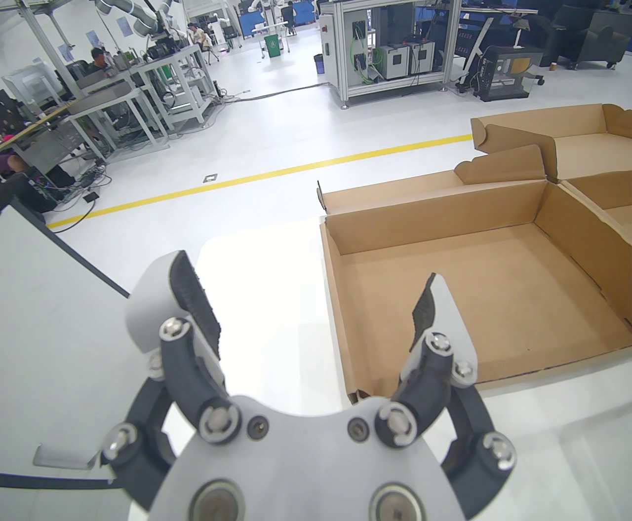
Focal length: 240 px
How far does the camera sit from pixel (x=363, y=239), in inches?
13.7 inches.
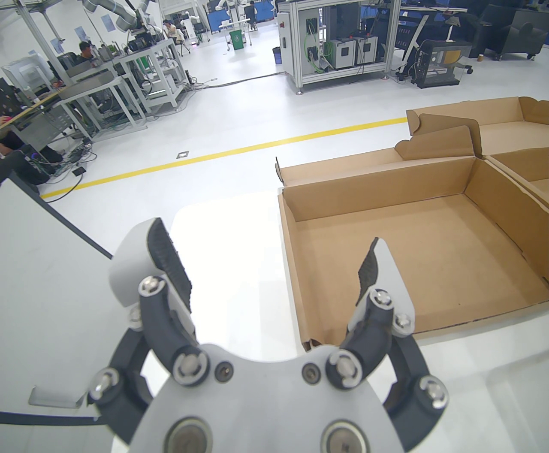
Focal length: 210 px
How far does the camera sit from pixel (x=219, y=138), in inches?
89.2 inches.
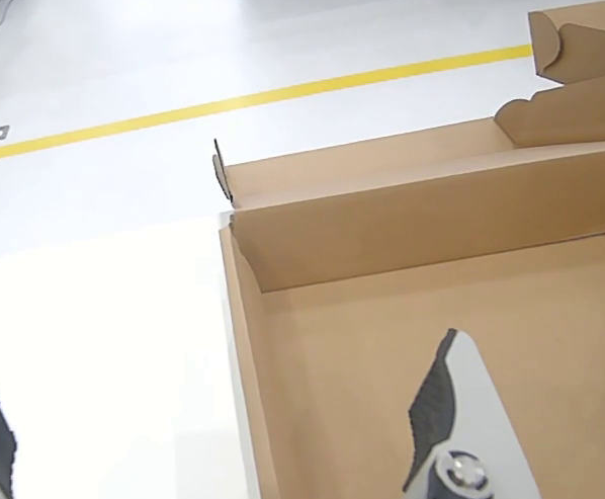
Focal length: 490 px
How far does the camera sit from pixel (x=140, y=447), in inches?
11.0 inches.
